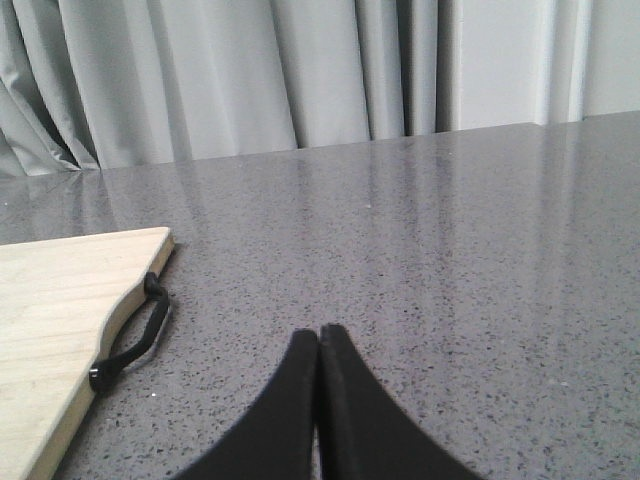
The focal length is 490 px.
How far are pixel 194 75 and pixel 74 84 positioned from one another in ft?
0.539

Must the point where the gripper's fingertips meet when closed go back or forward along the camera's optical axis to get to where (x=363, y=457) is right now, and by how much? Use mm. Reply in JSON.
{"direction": "back", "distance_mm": 51}

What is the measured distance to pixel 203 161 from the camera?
2.357 feet

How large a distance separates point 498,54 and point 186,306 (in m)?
0.579

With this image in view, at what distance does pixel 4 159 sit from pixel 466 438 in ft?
2.521

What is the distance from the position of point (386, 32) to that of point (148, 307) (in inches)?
20.51

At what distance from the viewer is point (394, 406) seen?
81 millimetres

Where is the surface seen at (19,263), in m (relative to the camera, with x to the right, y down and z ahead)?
(-0.237, 0.026, 0.385)

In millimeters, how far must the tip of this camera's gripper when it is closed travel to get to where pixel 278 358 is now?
161

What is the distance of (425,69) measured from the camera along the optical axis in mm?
708

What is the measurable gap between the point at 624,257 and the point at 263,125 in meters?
0.517

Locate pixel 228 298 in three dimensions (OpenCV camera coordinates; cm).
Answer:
(-6.6, 4.8, 33.8)

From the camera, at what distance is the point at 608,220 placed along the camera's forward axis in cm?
39.1

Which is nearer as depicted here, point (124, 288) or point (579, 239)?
point (124, 288)

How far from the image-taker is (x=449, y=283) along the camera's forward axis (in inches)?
12.85

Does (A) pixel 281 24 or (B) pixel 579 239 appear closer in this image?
(B) pixel 579 239

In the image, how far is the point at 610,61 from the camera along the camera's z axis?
0.683m

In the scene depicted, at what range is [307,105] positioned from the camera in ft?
2.402

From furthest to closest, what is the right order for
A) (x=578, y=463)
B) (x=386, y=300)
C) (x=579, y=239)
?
1. (x=579, y=239)
2. (x=386, y=300)
3. (x=578, y=463)

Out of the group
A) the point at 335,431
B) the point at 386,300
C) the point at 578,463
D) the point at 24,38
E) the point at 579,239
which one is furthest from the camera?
the point at 24,38

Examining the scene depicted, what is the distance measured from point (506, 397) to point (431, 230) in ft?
0.647

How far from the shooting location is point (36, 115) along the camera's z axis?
0.690 metres

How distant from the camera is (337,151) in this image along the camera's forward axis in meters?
0.694

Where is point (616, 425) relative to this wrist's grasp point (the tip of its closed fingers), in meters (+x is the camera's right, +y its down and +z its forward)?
(0.122, 0.051, 0.090)

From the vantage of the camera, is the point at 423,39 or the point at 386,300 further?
the point at 423,39

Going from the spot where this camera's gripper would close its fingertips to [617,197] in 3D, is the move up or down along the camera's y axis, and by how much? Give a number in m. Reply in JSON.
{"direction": "up", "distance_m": 0.060}

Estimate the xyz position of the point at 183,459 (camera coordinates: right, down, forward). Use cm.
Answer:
(-6.0, 9.9, 21.3)
